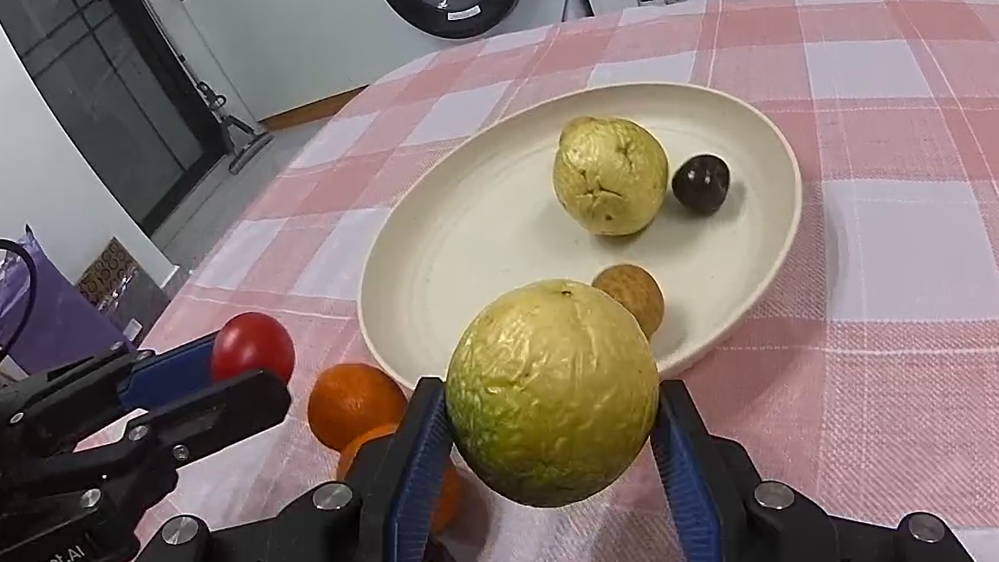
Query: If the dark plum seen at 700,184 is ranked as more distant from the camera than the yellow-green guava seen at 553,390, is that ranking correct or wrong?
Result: correct
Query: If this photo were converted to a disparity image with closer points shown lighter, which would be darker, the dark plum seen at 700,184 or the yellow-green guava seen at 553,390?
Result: the dark plum
